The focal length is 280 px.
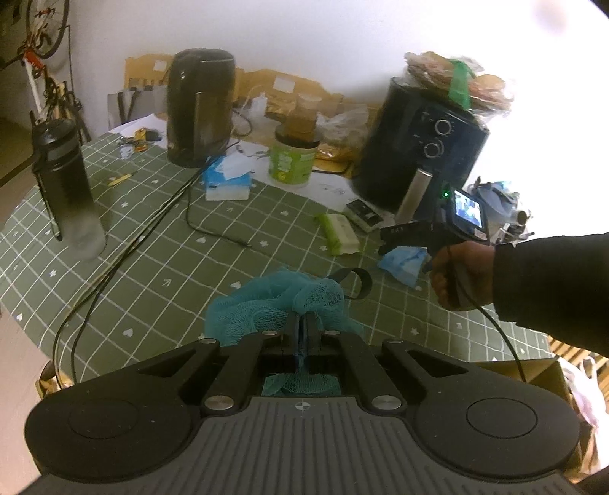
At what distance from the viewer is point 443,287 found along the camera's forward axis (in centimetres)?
35.3

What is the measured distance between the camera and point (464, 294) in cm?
32.2

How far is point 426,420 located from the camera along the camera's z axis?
5.1 centimetres

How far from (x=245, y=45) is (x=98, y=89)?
3.293 ft

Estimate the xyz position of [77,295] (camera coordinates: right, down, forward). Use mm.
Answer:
(-339, 63, 324)

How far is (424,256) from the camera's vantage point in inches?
21.41

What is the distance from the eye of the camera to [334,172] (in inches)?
27.38

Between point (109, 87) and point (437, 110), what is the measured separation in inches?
61.30

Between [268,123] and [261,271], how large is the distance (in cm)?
51.0

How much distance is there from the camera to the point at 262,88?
2.774 ft

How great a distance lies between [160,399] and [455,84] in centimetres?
49.4

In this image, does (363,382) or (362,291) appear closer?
(363,382)

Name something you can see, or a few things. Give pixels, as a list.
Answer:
- teal mesh sponge (266, 304)

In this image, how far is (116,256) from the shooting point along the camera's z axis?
388mm

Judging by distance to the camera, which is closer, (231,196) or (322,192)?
(231,196)

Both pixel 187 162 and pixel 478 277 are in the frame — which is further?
pixel 187 162

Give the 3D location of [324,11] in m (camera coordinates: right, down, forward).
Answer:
(0.071, -0.764, 0.648)

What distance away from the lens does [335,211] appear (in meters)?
0.588
